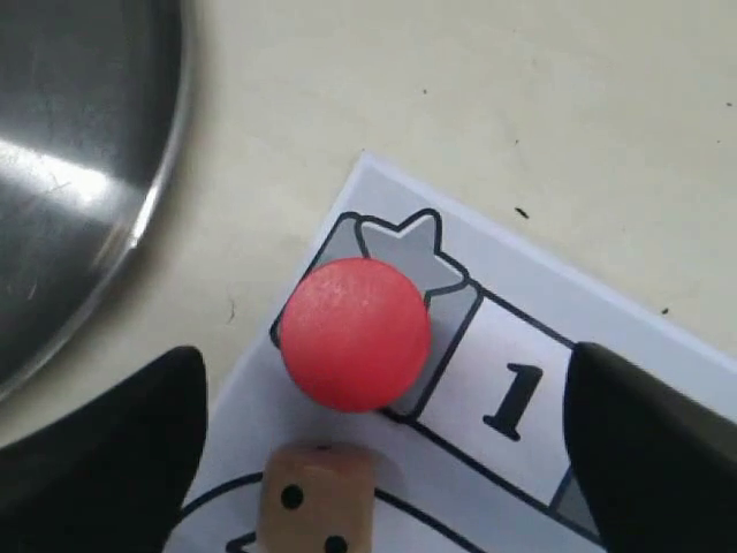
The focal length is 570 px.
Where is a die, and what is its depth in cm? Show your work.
Pixel: (318, 486)
Endpoints: (261, 498), (373, 498)
Size in the image = 373 - 261 = 112 px
True size ≈ 2.9 cm
Depth = focal length × true size / size in the image = 570 × 2.9 / 112 = 14.8 cm
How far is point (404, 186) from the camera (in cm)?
18.7
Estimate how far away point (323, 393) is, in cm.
12.4
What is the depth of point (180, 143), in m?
0.193
